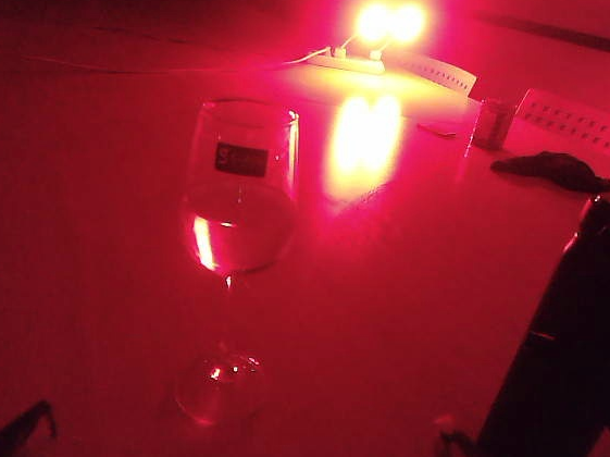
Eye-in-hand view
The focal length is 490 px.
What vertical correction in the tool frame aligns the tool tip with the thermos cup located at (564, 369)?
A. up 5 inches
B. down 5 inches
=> B
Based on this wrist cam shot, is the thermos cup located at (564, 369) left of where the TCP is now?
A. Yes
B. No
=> B
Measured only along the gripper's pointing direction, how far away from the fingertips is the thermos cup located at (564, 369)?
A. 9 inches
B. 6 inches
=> B
